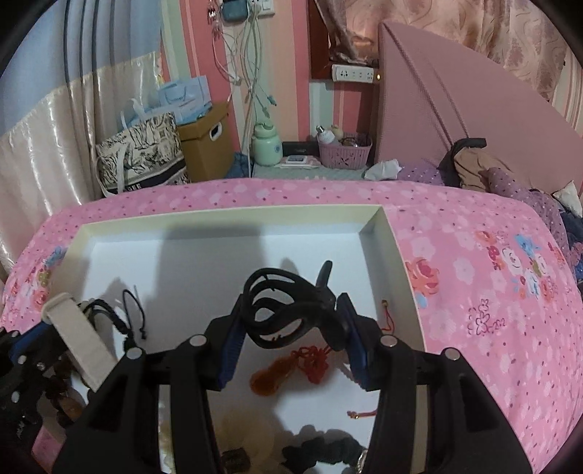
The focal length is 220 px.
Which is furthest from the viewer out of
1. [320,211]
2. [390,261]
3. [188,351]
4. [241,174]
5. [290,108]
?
[241,174]

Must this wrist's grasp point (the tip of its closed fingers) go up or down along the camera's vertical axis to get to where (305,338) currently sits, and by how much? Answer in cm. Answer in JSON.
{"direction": "down", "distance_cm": 2.8}

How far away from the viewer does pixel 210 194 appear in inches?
9.20

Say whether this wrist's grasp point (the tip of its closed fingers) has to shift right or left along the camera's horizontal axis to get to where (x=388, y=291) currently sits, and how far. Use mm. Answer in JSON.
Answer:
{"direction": "right", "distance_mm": 69}

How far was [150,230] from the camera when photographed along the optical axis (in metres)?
0.189

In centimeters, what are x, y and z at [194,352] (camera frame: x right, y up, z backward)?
(-3.6, -4.2, -7.0)

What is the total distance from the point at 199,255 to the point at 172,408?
155mm

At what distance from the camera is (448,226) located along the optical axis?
189 millimetres

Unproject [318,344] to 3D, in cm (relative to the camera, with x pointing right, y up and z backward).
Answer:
(1.7, -6.8, -13.4)

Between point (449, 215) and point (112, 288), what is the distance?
1.167 ft

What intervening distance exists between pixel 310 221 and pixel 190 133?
21.76 inches

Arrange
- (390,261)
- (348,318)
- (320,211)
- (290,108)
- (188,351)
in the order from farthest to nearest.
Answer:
(290,108), (320,211), (390,261), (348,318), (188,351)

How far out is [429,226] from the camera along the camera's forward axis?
192 mm

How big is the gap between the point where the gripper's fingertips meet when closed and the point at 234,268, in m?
0.069

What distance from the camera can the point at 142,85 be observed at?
58.2cm

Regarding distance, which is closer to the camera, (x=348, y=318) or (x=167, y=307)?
(x=348, y=318)

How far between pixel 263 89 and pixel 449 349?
0.860m

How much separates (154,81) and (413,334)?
3.393ft

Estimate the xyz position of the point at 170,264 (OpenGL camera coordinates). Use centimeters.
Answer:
(-10.9, -2.3, -18.1)

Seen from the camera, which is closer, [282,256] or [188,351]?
[188,351]

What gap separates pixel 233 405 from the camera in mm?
111

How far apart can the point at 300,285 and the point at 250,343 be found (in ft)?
0.225

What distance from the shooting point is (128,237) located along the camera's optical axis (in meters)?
0.195

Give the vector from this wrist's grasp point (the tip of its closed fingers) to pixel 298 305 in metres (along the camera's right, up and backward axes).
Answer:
(0.002, 0.008, 0.036)

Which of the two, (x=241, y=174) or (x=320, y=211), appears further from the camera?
(x=241, y=174)

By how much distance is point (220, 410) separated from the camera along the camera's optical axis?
108 millimetres

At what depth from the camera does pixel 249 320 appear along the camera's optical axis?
10.1 cm
